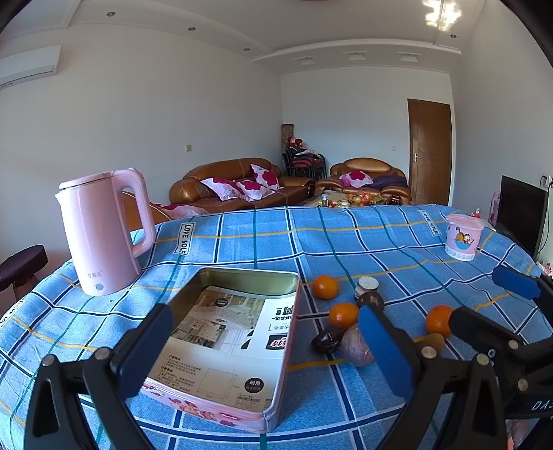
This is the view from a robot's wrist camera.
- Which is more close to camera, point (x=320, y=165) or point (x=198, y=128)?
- Point (x=198, y=128)
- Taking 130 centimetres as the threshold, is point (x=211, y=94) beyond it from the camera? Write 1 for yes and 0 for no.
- 1
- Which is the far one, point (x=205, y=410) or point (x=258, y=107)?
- Point (x=258, y=107)
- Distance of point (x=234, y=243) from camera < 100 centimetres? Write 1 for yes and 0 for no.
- 1
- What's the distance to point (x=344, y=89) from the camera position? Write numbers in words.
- Three hundred seventy centimetres
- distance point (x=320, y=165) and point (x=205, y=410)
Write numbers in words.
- Four hundred twenty-eight centimetres
